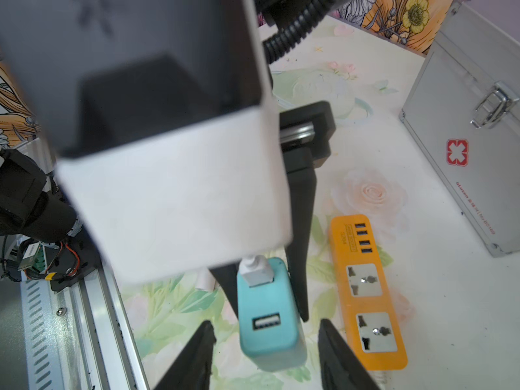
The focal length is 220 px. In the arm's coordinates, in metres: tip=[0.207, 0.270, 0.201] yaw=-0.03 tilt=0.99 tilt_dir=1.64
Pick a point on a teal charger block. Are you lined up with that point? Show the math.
Teal charger block: at (269, 320)
Spot straight below the gripper: (266, 328)
Error right in the image ≈ 0.002 m
Error up in the image ≈ 0.003 m
Image right, in the arm's axes = (cos(yaw), sin(yaw)) = (cos(-0.03), sin(-0.03)) = (1.000, -0.030)
Image up, in the arm's axes = (-sin(yaw), cos(yaw)) = (0.030, 1.000)
Move = error right × image right + error up × image up = 0.002 × (1.000, -0.030) + 0.003 × (0.030, 1.000) = (0.002, 0.003) m
New position = tip + move = (0.207, 0.270) + (0.002, 0.003) = (0.209, 0.273) m
Length of the move = √(0.002² + 0.003²) = 0.004 m
Lined up (within 0.02 m)? 0.004 < 0.02, so yes
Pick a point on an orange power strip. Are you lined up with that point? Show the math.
Orange power strip: at (369, 316)
Spot straight below the gripper: (266, 328)
Error right in the image ≈ 0.089 m
Error up in the image ≈ 0.017 m
Image right, in the arm's axes = (cos(yaw), sin(yaw)) = (cos(-0.03), sin(-0.03)) = (1.000, -0.030)
Image up, in the arm's axes = (-sin(yaw), cos(yaw)) = (0.030, 1.000)
Move = error right × image right + error up × image up = 0.089 × (1.000, -0.030) + 0.017 × (0.030, 1.000) = (0.090, 0.014) m
New position = tip + move = (0.207, 0.270) + (0.090, 0.014) = (0.297, 0.284) m
Length of the move = √(0.090² + 0.014²) = 0.091 m
Lined up (within 0.02 m)? 0.091 ≥ 0.02, so no
